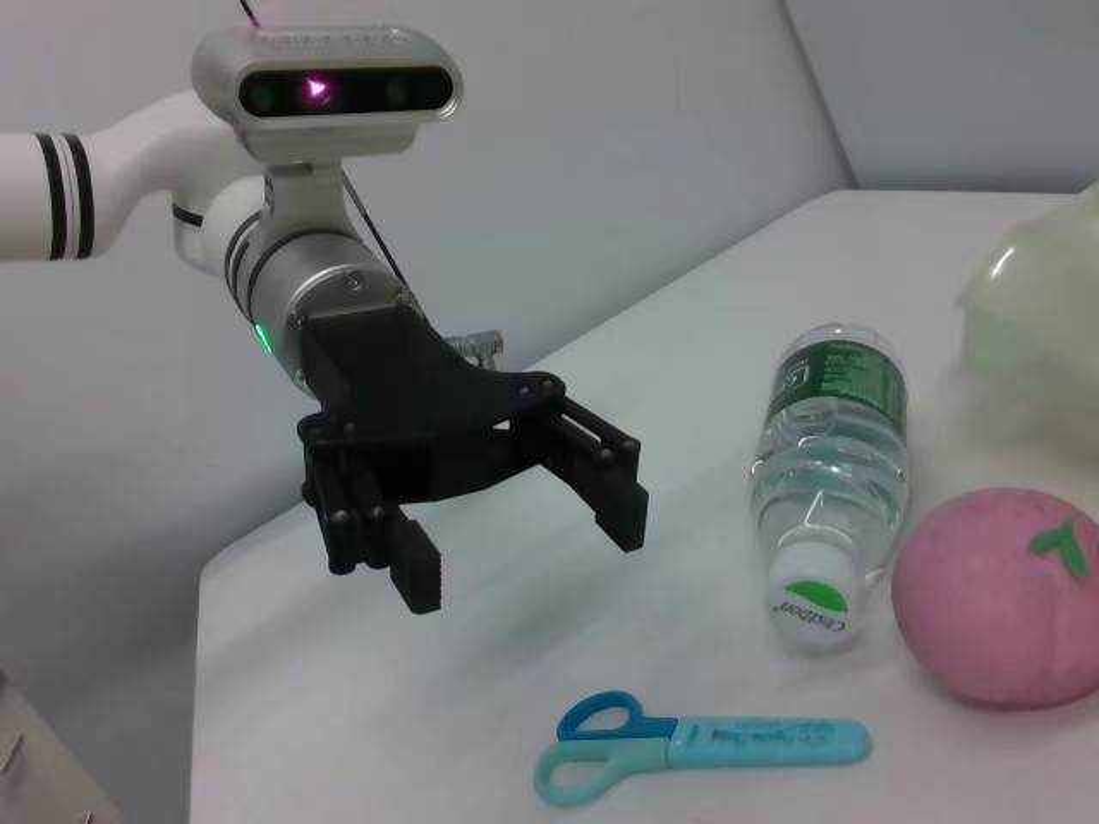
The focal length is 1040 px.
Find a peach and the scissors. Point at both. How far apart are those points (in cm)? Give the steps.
Peach: at (1001, 594), depth: about 29.4 cm
Scissors: at (698, 745), depth: about 35.2 cm
Gap in the image plane: about 9.9 cm
Depth gap = 35.2 - 29.4 = 5.8 cm
Total distance = sqrt(gap in the image plane^2 + depth gap^2) = sqrt(9.9^2 + 5.8^2) = 11.5 cm
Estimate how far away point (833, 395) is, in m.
0.41
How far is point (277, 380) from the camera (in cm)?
79.3
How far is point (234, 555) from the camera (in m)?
0.77
